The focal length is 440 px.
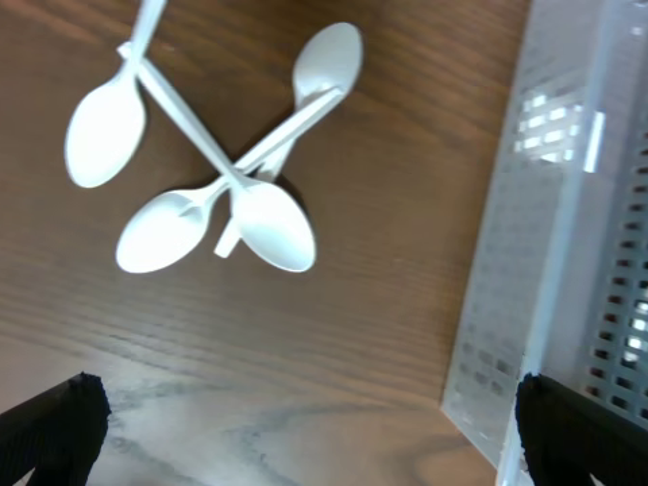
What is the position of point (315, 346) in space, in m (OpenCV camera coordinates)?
(-0.006, 0.067, 0.287)

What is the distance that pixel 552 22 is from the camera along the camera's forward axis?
0.278 meters

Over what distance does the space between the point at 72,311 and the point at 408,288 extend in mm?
211

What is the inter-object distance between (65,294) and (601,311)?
359 millimetres

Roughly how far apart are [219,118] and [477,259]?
0.195 m

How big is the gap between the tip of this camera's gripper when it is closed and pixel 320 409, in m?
0.209

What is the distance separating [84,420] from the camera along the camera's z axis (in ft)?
0.282

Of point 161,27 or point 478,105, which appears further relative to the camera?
point 478,105

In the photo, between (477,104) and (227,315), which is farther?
(477,104)

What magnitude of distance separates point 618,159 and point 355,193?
0.677 feet

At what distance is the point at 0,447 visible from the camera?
63 mm

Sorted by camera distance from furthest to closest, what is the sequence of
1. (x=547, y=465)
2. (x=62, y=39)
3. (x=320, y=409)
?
1. (x=320, y=409)
2. (x=62, y=39)
3. (x=547, y=465)

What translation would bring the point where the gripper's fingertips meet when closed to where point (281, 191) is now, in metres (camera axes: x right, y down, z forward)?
(-0.020, -0.065, 0.164)

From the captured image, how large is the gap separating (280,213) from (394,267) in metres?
0.089

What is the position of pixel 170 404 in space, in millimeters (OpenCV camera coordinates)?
(-95, 100, 266)

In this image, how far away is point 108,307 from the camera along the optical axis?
254 mm

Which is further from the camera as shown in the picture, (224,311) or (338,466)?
(338,466)

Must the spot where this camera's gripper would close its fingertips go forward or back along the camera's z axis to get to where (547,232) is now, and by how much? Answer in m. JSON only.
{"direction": "forward", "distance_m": 0.135}

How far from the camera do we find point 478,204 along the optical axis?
31.1cm

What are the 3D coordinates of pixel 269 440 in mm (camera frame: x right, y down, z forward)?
(-36, 128, 282)

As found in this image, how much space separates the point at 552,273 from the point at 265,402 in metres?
0.185

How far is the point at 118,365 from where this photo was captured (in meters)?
0.257

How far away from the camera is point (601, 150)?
12.96 inches

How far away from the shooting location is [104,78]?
0.248 m

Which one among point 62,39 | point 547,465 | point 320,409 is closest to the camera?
point 547,465

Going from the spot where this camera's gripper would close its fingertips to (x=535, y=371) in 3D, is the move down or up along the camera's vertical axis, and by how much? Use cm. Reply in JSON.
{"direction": "down", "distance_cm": 3.1}

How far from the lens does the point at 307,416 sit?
0.944ft
